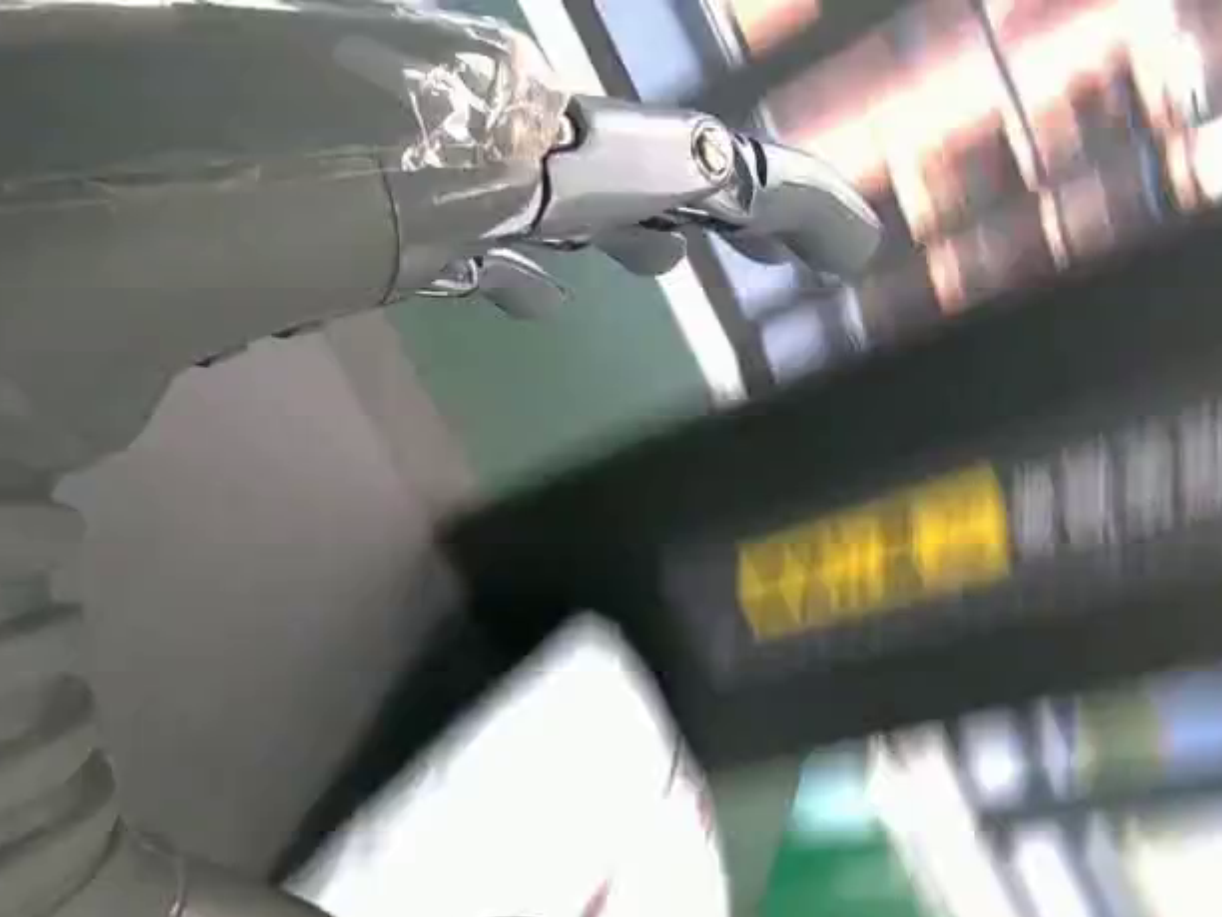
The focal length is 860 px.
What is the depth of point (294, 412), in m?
0.287
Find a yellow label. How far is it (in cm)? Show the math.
Pixel: (911, 548)
Edge pixels: (738, 599), (1008, 516)
Apparent size = √((1008 - 738)² + (599 - 516)²) = 282 px
Actual size ≈ 8.7 cm
Depth = focal length × actual size / apparent size = 860 × 8.7 / 282 = 26.5 cm
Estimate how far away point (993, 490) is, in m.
0.230
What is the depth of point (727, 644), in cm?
28.6
